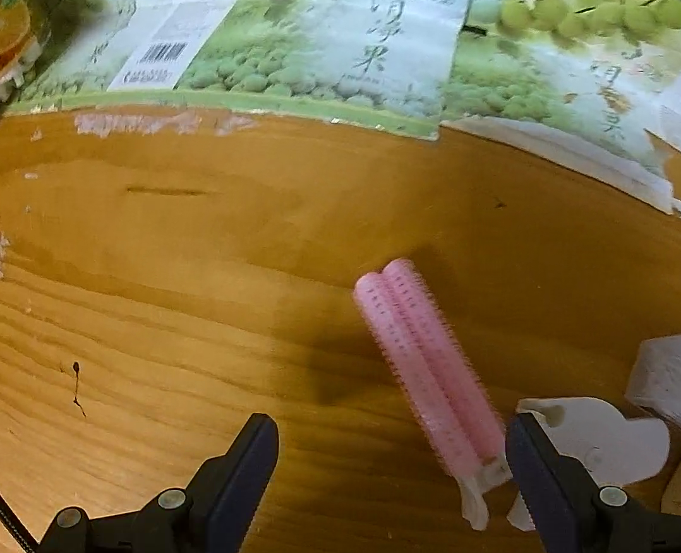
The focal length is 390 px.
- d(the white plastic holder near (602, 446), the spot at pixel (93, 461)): 22.2 cm.
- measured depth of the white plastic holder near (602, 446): 11.7 cm.
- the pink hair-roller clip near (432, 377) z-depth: 12.7 cm.
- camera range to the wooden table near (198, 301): 15.7 cm.
